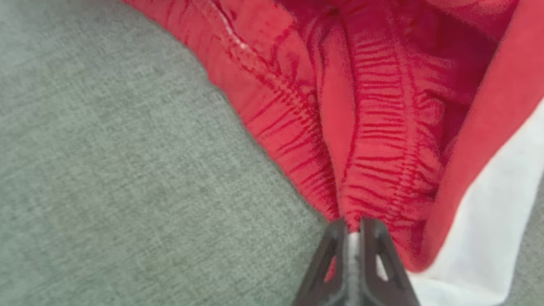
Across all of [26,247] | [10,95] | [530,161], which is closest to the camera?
[530,161]

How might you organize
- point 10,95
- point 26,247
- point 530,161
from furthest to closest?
point 10,95
point 26,247
point 530,161

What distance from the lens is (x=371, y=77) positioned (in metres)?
0.124

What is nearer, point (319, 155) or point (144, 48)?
point (319, 155)

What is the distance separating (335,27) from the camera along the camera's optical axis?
0.439 ft

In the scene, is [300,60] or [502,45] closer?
[502,45]

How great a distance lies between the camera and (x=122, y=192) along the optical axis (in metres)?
0.121

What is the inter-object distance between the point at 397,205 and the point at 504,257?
0.033 meters

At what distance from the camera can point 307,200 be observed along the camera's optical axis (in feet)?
0.390

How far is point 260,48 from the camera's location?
5.24 inches

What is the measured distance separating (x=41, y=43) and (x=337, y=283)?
4.92 inches

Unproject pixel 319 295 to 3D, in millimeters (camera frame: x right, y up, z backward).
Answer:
(9, -29, -78)

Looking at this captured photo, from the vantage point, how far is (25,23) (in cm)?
15.0

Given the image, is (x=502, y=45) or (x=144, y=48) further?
(x=144, y=48)

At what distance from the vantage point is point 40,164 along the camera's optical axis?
125mm

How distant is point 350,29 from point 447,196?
0.207ft

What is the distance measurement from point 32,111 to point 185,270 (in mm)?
68

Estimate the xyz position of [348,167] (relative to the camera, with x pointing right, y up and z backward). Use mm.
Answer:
(22, -4, -115)

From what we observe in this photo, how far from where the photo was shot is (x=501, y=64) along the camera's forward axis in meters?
0.100

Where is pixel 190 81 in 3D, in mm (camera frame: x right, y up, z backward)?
(-26, 22, -139)

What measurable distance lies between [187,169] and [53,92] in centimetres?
4.9

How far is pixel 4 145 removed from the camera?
0.128m

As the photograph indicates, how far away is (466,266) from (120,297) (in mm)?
92
